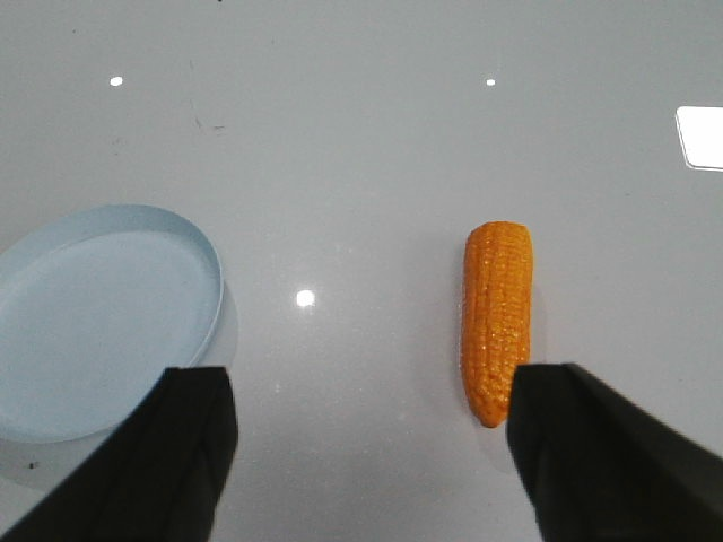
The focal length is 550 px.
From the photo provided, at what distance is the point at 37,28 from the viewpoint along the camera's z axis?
0.622 metres

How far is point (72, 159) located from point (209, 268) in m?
0.190

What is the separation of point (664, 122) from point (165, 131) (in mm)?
431

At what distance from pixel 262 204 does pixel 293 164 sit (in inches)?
1.92

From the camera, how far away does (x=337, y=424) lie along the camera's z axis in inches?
13.35

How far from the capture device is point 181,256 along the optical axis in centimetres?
42.0

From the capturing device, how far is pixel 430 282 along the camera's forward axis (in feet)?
1.287

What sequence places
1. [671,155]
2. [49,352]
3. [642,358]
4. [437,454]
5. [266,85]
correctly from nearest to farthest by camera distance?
[437,454] < [642,358] < [49,352] < [671,155] < [266,85]

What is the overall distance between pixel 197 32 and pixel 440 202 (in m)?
0.346

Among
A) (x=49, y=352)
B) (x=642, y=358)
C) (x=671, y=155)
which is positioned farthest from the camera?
(x=671, y=155)

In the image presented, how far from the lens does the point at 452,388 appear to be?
0.346m

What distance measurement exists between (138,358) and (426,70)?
36.0 centimetres

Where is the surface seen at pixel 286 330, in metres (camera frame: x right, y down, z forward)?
(-0.049, 0.049, 0.378)

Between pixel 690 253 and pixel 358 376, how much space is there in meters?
0.247

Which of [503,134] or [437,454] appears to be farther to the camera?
[503,134]

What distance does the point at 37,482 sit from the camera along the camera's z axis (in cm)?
33.2

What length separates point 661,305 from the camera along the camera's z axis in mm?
369

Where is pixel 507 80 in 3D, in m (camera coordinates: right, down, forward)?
(0.137, -0.162, 0.513)

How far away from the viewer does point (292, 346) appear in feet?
1.218

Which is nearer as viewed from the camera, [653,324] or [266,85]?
[653,324]

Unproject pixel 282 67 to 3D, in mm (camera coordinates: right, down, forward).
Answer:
(-74, -188, 550)

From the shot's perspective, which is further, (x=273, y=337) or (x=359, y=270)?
(x=359, y=270)

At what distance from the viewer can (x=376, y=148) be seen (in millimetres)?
474
